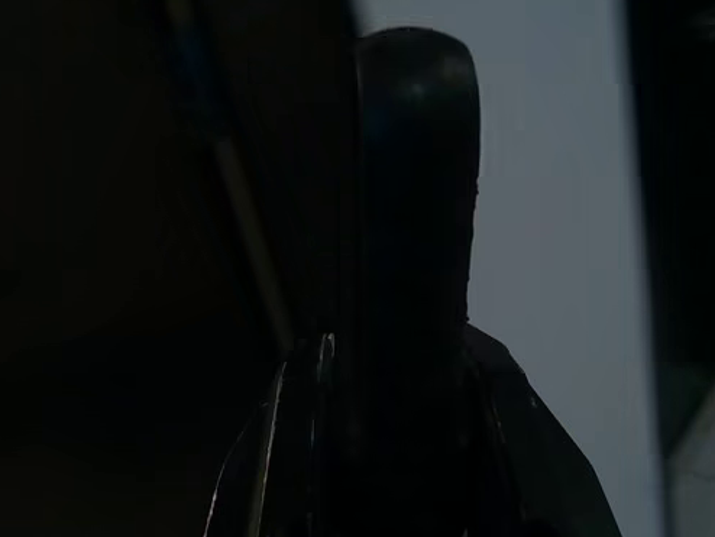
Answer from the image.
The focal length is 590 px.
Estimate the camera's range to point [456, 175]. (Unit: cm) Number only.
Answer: 6.9
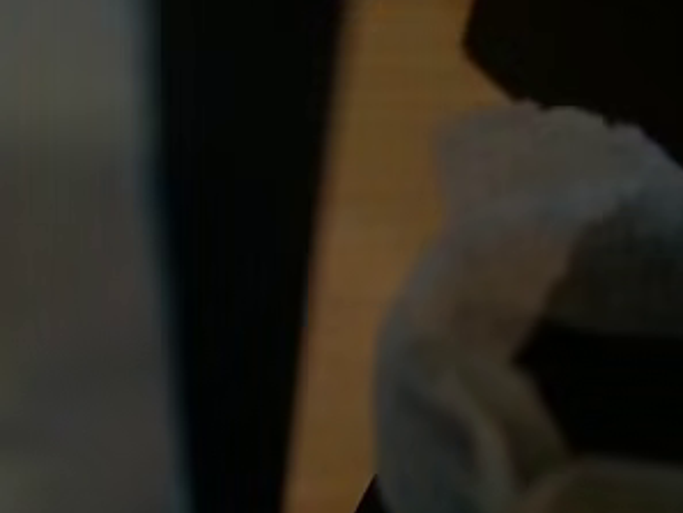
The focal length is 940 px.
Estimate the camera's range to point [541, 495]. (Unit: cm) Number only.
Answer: 8.1
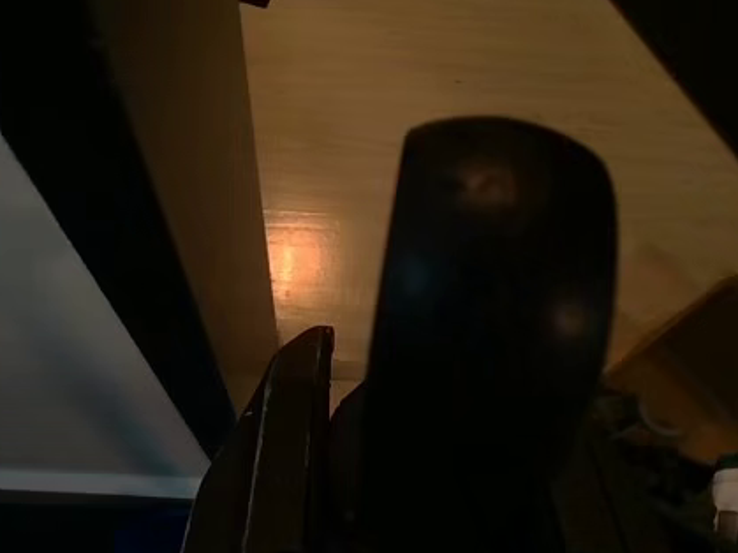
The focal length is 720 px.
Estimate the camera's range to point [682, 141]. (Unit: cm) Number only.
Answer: 87.8
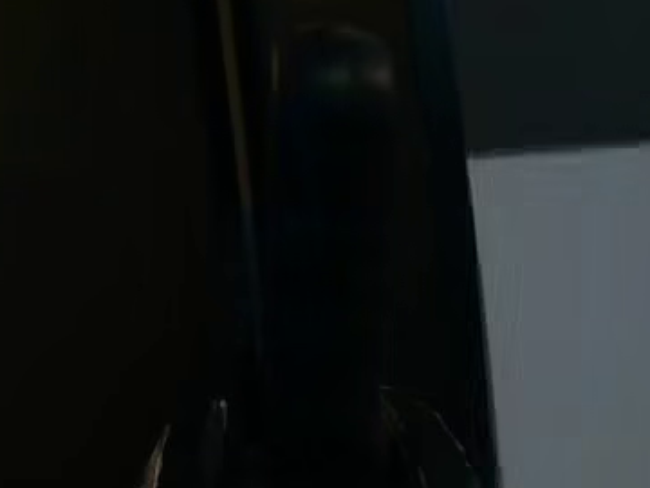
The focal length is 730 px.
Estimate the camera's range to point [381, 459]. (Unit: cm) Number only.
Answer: 8.2
